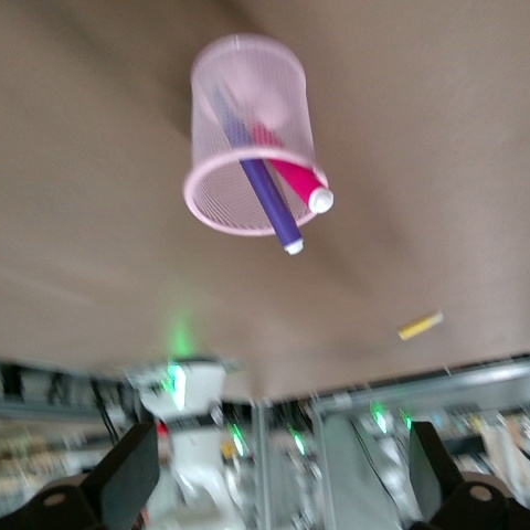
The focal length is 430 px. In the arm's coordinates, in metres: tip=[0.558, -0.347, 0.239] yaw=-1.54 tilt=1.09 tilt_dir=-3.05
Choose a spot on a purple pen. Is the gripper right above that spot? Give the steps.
Purple pen: at (258, 181)
Going straight down, the gripper lands at: (241, 11)
Gap right in the picture: about -0.003 m
Gap up in the picture: about -0.041 m
Picture right, in the arm's axes = (cos(yaw), sin(yaw)) = (cos(-1.54), sin(-1.54)) = (0.031, -1.000)
Picture up, in the arm's axes = (-sin(yaw), cos(yaw)) = (1.000, 0.031)
Move = gap right * picture right + gap up * picture up = -0.003 * (0.031, -1.000) + (-0.041) * (1.000, 0.031) = (-0.041, 0.002) m
New position = tip + move = (0.558, -0.347) + (-0.041, 0.002) = (0.517, -0.345) m
Length of the move = sqrt((-0.041)^2 + 0.002^2) = 0.041 m
Lined up (within 0.02 m)? 0.041 >= 0.02, so no
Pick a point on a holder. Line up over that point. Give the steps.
Holder: at (247, 145)
Going straight down, the gripper lands at: (241, 11)
Gap right in the picture: about -0.005 m
Gap up in the picture: about -0.010 m
Picture right, in the arm's axes = (cos(yaw), sin(yaw)) = (cos(-1.54), sin(-1.54)) = (0.031, -1.000)
Picture up, in the arm's axes = (-sin(yaw), cos(yaw)) = (1.000, 0.031)
Move = gap right * picture right + gap up * picture up = -0.005 * (0.031, -1.000) + (-0.010) * (1.000, 0.031) = (-0.010, 0.005) m
New position = tip + move = (0.558, -0.347) + (-0.010, 0.005) = (0.548, -0.342) m
Length of the move = sqrt((-0.010)^2 + 0.005^2) = 0.011 m
Lined up before moving (within 0.02 m)? 0.011 < 0.02, so yes
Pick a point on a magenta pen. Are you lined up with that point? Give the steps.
Magenta pen: at (296, 181)
Going straight down, the gripper lands at: (241, 11)
Gap right in the picture: about 0.019 m
Gap up in the picture: about -0.038 m
Picture right, in the arm's axes = (cos(yaw), sin(yaw)) = (cos(-1.54), sin(-1.54)) = (0.031, -1.000)
Picture up, in the arm's axes = (-sin(yaw), cos(yaw)) = (1.000, 0.031)
Move = gap right * picture right + gap up * picture up = 0.019 * (0.031, -1.000) + (-0.038) * (1.000, 0.031) = (-0.037, -0.020) m
New position = tip + move = (0.558, -0.347) + (-0.037, -0.020) = (0.521, -0.367) m
Length of the move = sqrt((-0.037)^2 + (-0.020)^2) = 0.042 m
Lined up (within 0.02 m)? 0.042 >= 0.02, so no
